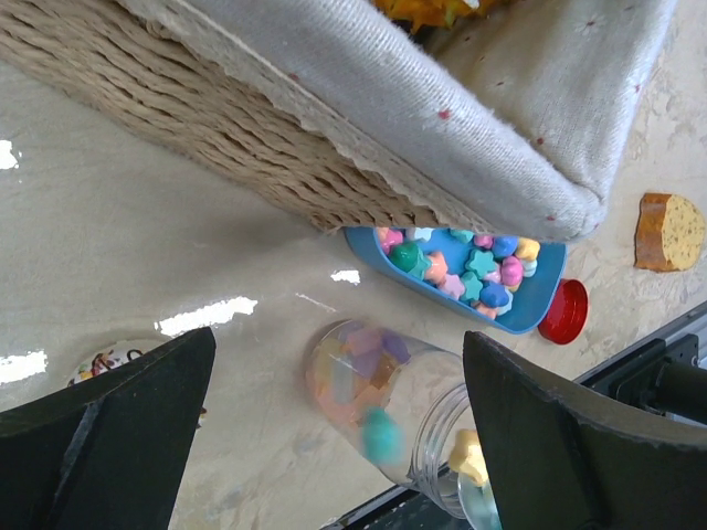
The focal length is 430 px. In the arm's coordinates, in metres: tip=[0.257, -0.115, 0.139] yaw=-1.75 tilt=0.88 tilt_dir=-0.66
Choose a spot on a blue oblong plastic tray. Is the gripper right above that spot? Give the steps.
Blue oblong plastic tray: pixel (534, 297)
Going straight down, the gripper lands at: (240, 291)
Gap right in the image ≈ 0.235 m
Gap up in the image ≈ -0.017 m
Image right, in the arm's axes = (cos(yaw), sin(yaw)) = (cos(-1.75), sin(-1.75)) = (-0.178, -0.984)
Image up, in the arm's axes = (-sin(yaw), cos(yaw)) = (0.984, -0.178)
Move = gap right × image right + gap up × image up = 0.235 × (-0.178, -0.984) + (-0.017) × (0.984, -0.178) = (-0.059, -0.228) m
New position = tip + move = (0.257, -0.115) + (-0.059, -0.228) = (0.198, -0.343) m
Length of the move = √((-0.059)² + (-0.228)²) = 0.236 m
Lined up (within 0.02 m)? 0.236 ≥ 0.02, so no
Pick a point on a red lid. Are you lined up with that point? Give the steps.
Red lid: pixel (563, 322)
Going straight down, the gripper lands at: (240, 291)
Gap right in the image ≈ 0.321 m
Gap up in the image ≈ -0.054 m
Image right, in the arm's axes = (cos(yaw), sin(yaw)) = (cos(-1.75), sin(-1.75)) = (-0.178, -0.984)
Image up, in the arm's axes = (-sin(yaw), cos(yaw)) = (0.984, -0.178)
Move = gap right × image right + gap up × image up = 0.321 × (-0.178, -0.984) + (-0.054) × (0.984, -0.178) = (-0.110, -0.306) m
New position = tip + move = (0.257, -0.115) + (-0.110, -0.306) = (0.147, -0.421) m
Length of the move = √((-0.110)² + (-0.306)²) = 0.325 m
Lined up (within 0.02 m)? 0.325 ≥ 0.02, so no
